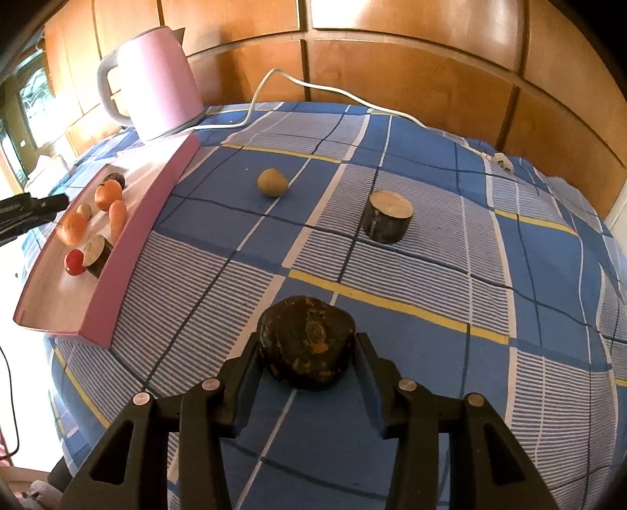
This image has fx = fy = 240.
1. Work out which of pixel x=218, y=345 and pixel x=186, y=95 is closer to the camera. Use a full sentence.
Between pixel x=218, y=345 and pixel x=186, y=95, the one closer to the camera is pixel x=218, y=345.
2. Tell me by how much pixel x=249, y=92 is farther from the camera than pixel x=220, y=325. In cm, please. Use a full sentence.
The depth offset of pixel x=249, y=92 relative to pixel x=220, y=325 is 26.6 centimeters.
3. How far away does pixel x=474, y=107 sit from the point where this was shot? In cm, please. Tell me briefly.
Judging by eye, pixel x=474, y=107 is 26.5 centimeters from the camera.
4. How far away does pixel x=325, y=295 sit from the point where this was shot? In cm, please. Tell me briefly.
Pixel x=325, y=295 lies at roughly 14.6 centimeters from the camera.
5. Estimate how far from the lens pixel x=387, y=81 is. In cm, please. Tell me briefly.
The distance between the lens and pixel x=387, y=81 is 30.1 centimeters.
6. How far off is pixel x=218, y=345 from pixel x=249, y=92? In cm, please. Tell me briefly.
Going straight from pixel x=249, y=92 to pixel x=218, y=345 covers 51.6 centimeters.
